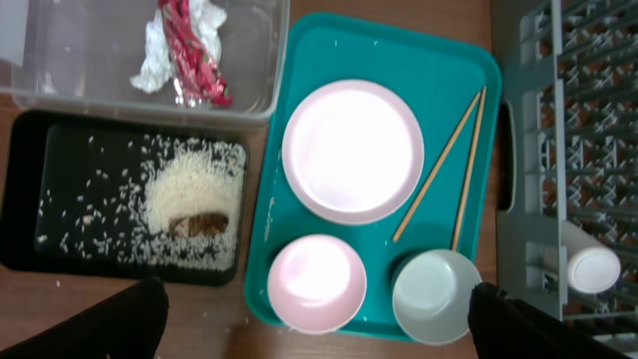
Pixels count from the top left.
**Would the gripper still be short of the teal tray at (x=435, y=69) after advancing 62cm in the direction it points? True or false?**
false

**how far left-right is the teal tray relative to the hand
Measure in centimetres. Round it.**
Something like 16cm to the right.

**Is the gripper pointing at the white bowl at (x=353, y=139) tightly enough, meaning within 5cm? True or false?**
false

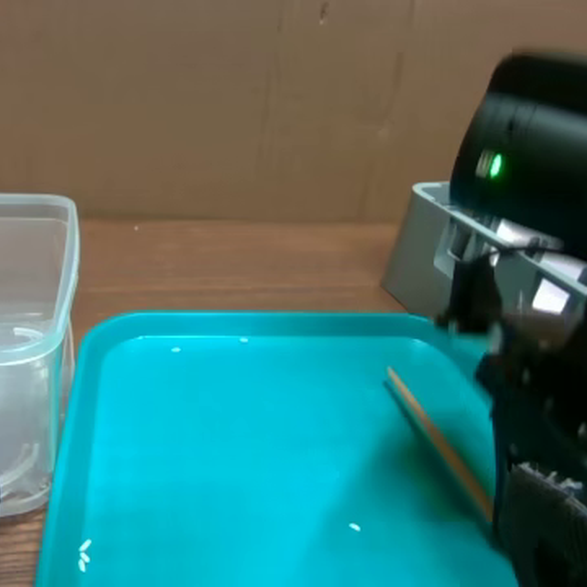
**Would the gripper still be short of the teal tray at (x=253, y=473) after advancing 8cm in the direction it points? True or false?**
true

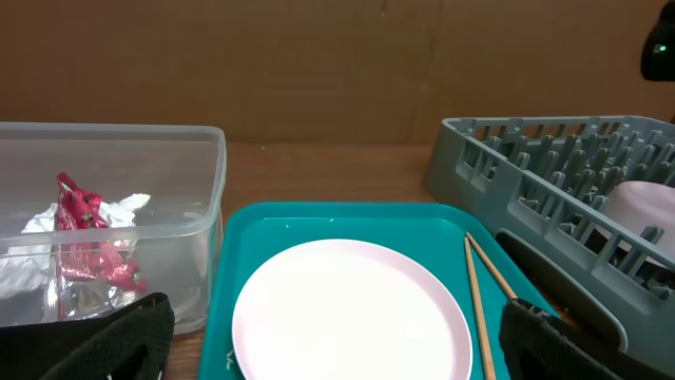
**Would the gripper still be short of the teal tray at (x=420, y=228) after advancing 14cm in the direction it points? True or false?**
true

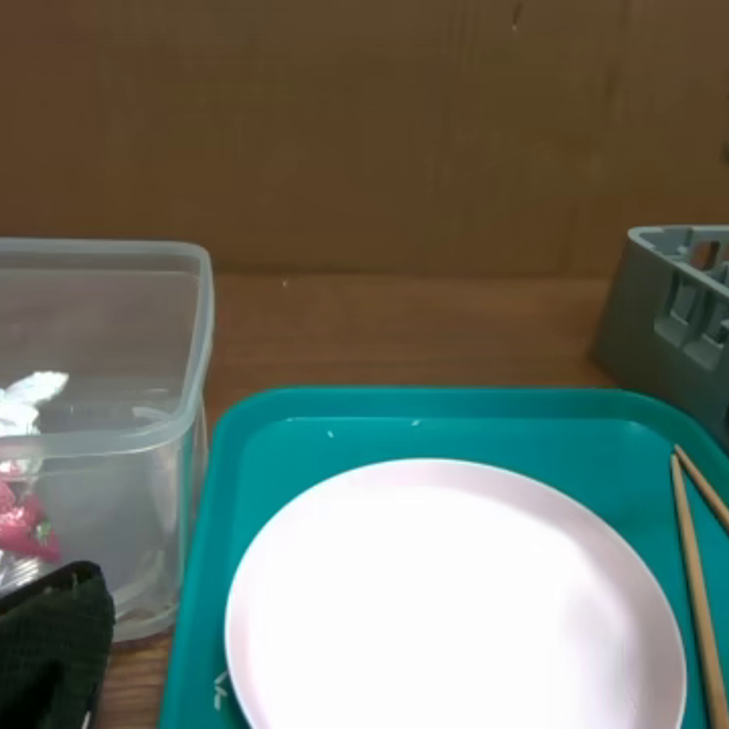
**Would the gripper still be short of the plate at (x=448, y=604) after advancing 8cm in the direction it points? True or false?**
true

